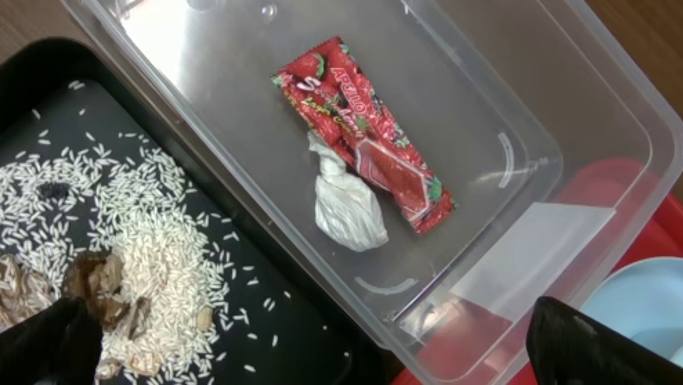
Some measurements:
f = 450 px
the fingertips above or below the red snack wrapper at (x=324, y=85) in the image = below
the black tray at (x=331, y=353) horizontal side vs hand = right
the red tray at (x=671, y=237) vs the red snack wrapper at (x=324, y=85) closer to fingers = the red snack wrapper
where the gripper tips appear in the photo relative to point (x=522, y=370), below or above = above
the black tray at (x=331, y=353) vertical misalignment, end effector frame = down: 160 millimeters
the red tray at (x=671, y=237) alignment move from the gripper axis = right: 271 millimeters; down: 128 millimeters
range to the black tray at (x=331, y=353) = 281 millimeters
